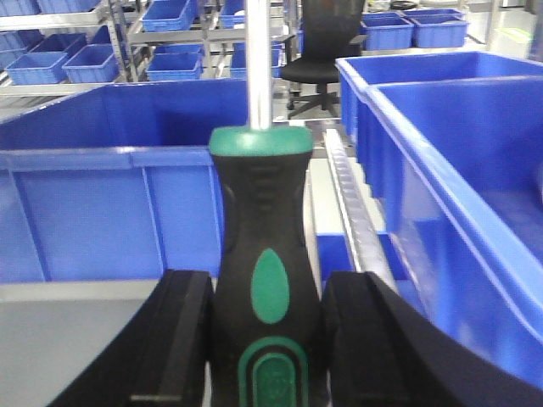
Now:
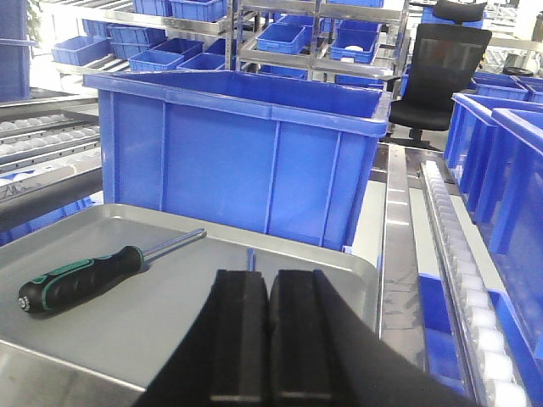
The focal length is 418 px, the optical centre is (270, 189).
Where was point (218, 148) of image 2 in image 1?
[88, 204]
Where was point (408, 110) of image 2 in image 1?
[308, 68]
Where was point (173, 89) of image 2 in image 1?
[14, 154]
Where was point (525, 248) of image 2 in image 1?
[411, 232]
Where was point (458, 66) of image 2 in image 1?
[348, 11]
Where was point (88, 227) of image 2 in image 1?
out of view
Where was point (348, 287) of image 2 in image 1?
hidden
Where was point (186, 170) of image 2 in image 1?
[59, 233]
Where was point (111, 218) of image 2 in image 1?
out of view
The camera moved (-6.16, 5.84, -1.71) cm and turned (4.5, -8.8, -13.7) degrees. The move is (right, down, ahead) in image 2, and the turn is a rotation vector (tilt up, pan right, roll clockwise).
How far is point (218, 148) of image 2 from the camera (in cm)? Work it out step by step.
Same point in image 1: (88, 204)
Lens distortion: small
Corrected for the turn = (88, 204) rotated by (-4.5, 8.8, 13.7) degrees = (157, 201)
Parallax in x = 157 - 218 = -61 px
Pixels from centre = 157 - 270 = -113 px
Depth = (focal length × move right - pixels from centre × move ahead) / parallax = (418 × (-6.16) - (-113) × (-1.71)) / (-61) = (-2574.88 - 193.23) / (-61) = -2768.11 / (-61) = 45.4 cm
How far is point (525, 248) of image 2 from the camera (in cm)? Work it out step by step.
Same point in image 1: (411, 232)
Lens distortion: small
Corrected for the turn = (411, 232) rotated by (-4.5, 8.8, 13.7) degrees = (469, 312)
Parallax in y = 312 - 248 = 64 px
Pixels from centre = 312 - 189 = 123 px
Depth = (focal length × move down - pixels from centre × move ahead) / parallax = (418 × 5.84 - 123 × (-1.71)) / 64 = (2441.12 - (-210.33)) / 64 = 2651.45 / 64 = 41.4 cm
